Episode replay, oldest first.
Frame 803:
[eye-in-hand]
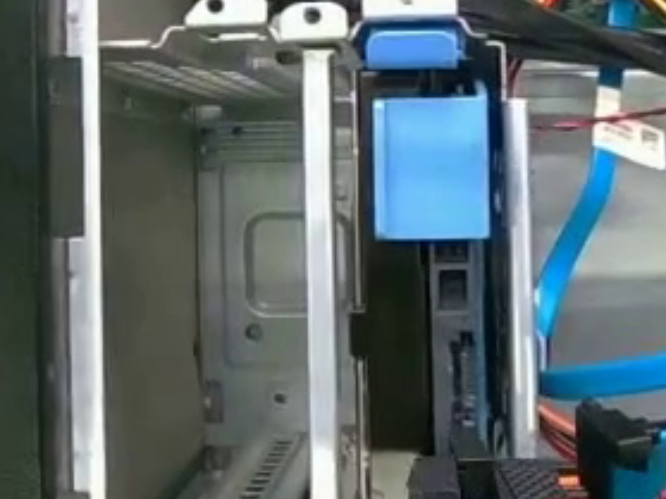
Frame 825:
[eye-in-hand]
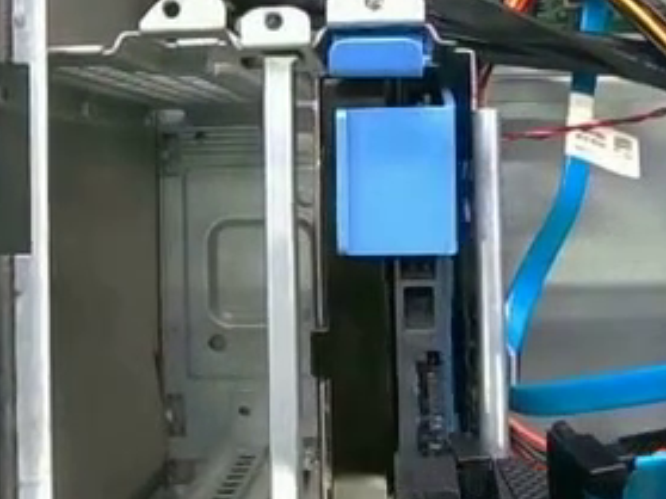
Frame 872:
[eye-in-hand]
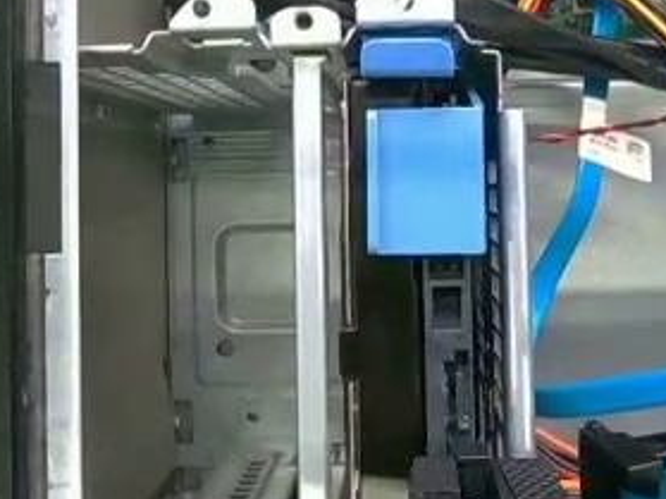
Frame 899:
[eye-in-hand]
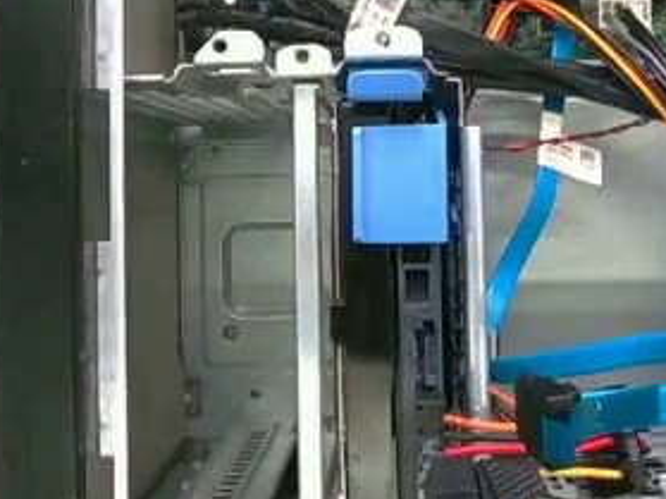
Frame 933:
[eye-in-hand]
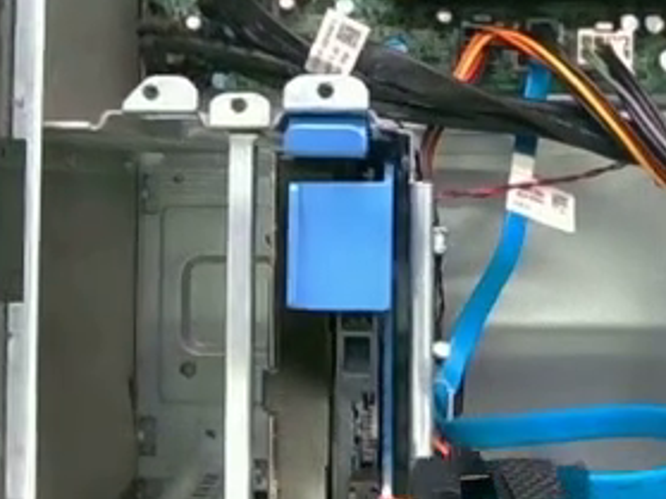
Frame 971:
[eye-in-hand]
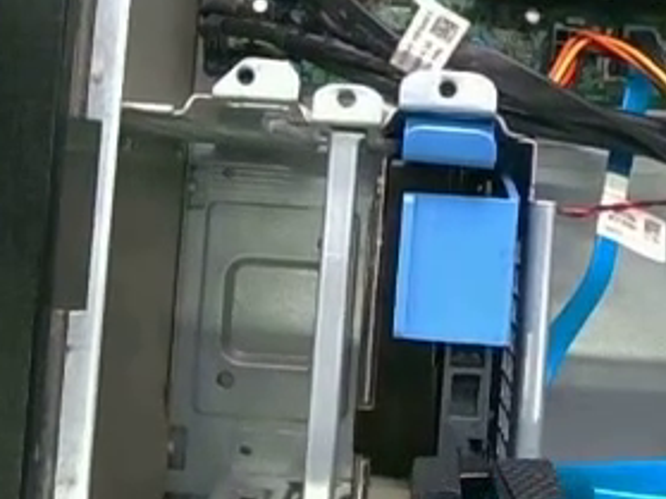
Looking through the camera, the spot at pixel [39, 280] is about 158 mm away.
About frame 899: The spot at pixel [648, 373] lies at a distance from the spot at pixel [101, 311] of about 225 mm.
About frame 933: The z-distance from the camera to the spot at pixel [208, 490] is 326 mm.
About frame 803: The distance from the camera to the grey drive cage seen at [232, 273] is 338 mm.
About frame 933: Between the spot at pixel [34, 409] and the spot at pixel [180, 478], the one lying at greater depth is the spot at pixel [180, 478].
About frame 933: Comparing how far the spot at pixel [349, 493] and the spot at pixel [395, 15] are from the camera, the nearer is the spot at pixel [349, 493].
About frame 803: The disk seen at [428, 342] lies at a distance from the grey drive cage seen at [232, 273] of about 165 mm.
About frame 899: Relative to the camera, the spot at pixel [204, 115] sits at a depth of 325 mm.
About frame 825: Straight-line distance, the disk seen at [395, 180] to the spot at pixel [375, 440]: 48 mm.
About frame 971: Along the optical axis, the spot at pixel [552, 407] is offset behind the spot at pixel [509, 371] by 149 mm.
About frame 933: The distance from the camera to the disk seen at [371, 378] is 203 mm.
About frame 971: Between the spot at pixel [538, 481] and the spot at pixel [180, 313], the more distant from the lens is the spot at pixel [180, 313].
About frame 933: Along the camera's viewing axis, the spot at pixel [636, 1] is 319 mm out.
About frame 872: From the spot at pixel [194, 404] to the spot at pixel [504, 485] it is 191 mm.
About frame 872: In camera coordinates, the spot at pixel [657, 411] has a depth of 322 mm.
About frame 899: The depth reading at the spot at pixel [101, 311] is 205 mm.
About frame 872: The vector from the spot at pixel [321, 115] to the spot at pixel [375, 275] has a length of 31 mm.
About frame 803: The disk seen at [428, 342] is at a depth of 182 mm.
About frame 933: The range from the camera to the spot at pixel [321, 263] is 197 mm.
